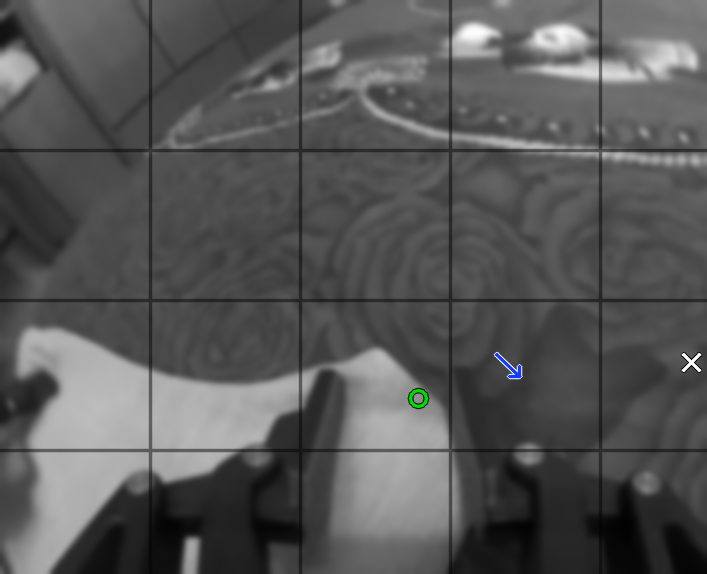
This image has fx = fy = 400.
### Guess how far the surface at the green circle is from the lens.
Around 11.1 cm.

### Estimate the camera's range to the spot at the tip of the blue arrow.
Around 10.8 cm.

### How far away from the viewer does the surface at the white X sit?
Around 8.5 cm.

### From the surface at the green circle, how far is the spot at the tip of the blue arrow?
Around 3.1 cm.

